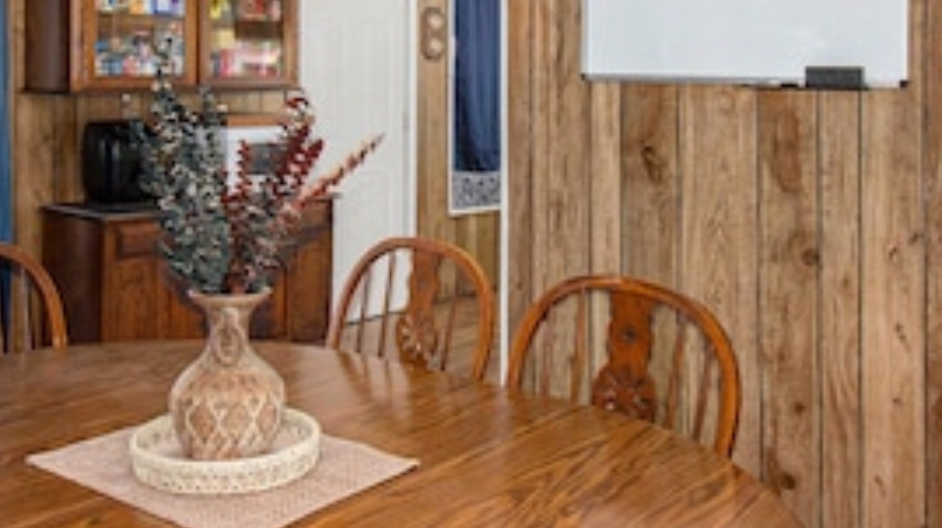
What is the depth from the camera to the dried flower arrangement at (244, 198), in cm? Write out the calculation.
Edge pixels: (137, 141), (381, 141)
Physical size across the view: about 33.9 cm
Size in the image = 381 - 137 = 244 px
Focal length: about 1100 px
Depth = focal length * physical size / size in the image = 1100 * 33.9 / 244 = 152.8 cm
